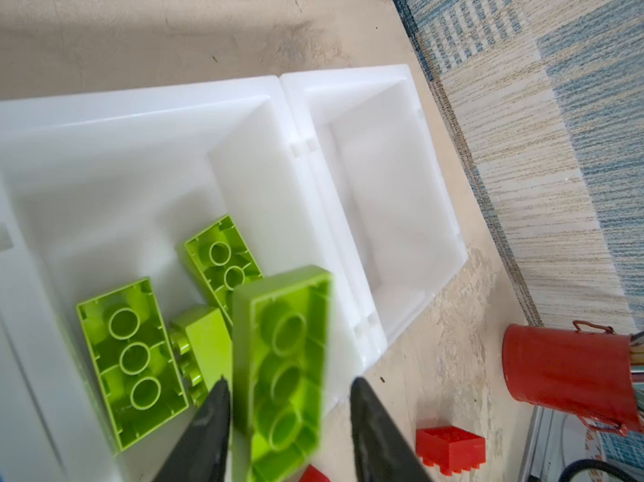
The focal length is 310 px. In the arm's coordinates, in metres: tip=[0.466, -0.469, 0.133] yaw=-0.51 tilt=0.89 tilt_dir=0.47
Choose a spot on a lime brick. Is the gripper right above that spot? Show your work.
Lime brick: at (281, 330)
Going straight down, the gripper lands at: (287, 393)
Error right in the picture ≈ -0.006 m
Error up in the picture ≈ 0.019 m
Picture right, in the arm's axes = (cos(yaw), sin(yaw)) = (cos(-0.51), sin(-0.51)) = (0.873, -0.488)
Picture up, in the arm's axes = (-sin(yaw), cos(yaw)) = (0.488, 0.873)
Move = error right × picture right + error up × picture up = -0.006 × (0.873, -0.488) + 0.019 × (0.488, 0.873) = (0.004, 0.020) m
Goal = tip + move = (0.466, -0.469) + (0.004, 0.020) = (0.470, -0.449) m
Length of the move = √(0.004² + 0.020²) = 0.02040 m
Lined up (within 0.02 m)? 0.02040 ≥ 0.02, so no
